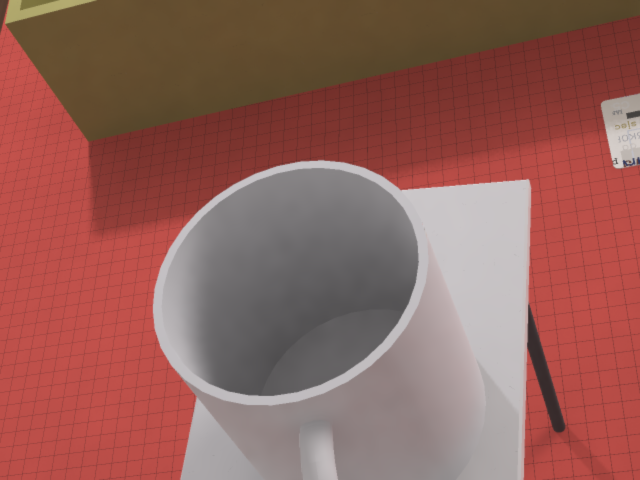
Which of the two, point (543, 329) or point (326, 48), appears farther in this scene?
point (326, 48)

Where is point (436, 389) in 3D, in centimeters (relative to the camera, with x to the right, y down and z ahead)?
(3.7, 4.7, 37.1)

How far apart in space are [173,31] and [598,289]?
12.45 inches

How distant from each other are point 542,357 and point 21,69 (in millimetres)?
529

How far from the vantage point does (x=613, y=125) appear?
714 mm

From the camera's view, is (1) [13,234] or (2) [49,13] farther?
(1) [13,234]

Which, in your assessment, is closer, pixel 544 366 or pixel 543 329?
pixel 544 366

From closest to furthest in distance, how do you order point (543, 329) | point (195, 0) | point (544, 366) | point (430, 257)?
1. point (430, 257)
2. point (544, 366)
3. point (543, 329)
4. point (195, 0)

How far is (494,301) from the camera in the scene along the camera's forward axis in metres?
0.447

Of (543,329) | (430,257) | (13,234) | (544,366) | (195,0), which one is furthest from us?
(13,234)

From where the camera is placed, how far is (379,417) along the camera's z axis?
35.6 centimetres

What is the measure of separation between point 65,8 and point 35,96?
0.162 m

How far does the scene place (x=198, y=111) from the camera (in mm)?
823

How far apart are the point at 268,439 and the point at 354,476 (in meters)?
0.035

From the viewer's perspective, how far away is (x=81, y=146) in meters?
0.845

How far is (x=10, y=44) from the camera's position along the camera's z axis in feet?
3.078

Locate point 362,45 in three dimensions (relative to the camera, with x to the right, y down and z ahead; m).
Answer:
(0.028, -0.128, 0.776)

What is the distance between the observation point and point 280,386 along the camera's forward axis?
17.65 inches

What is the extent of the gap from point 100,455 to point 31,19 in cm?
27.9

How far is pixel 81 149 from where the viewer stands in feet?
2.768

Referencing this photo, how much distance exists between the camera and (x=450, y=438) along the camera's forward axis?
393 mm

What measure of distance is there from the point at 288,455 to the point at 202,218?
0.082 m

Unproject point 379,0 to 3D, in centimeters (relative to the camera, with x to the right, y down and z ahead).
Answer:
(3.8, -15.1, 74.5)
